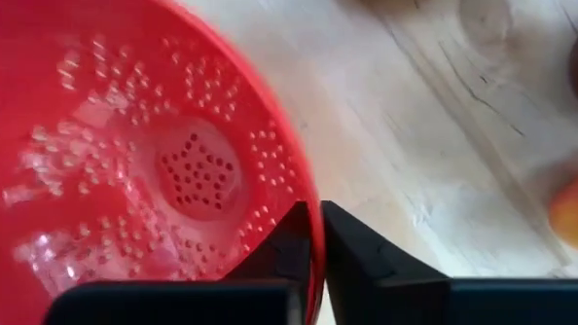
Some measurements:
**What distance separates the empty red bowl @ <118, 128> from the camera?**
Its depth is about 14.5 cm.

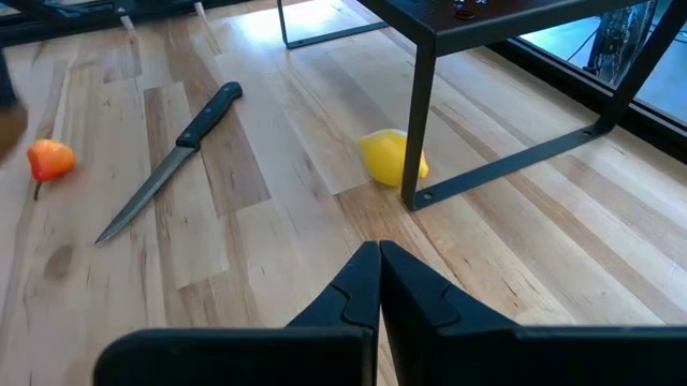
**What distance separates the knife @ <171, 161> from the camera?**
Its depth is about 30.5 cm.

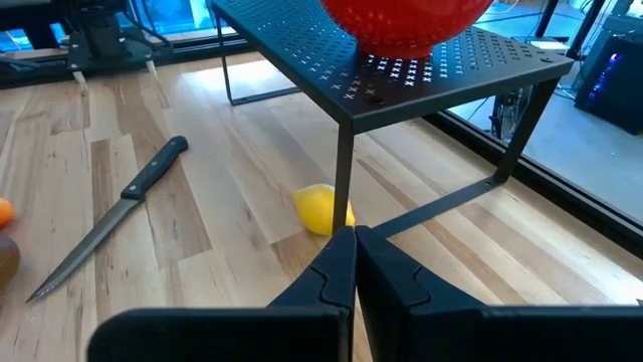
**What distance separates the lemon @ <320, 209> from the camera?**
Its depth is about 27.6 cm.

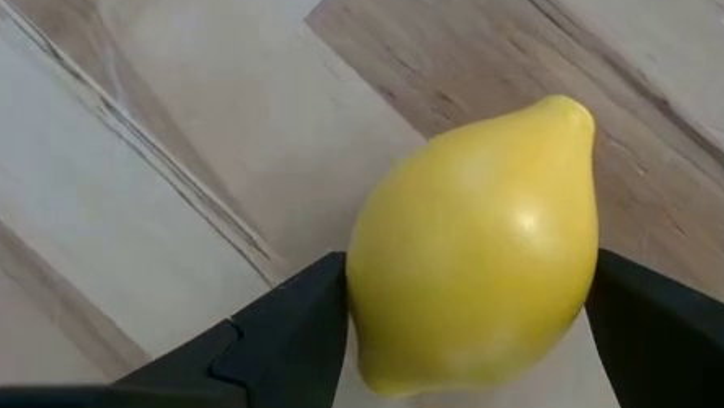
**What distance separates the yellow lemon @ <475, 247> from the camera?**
Its depth is about 8.7 cm.

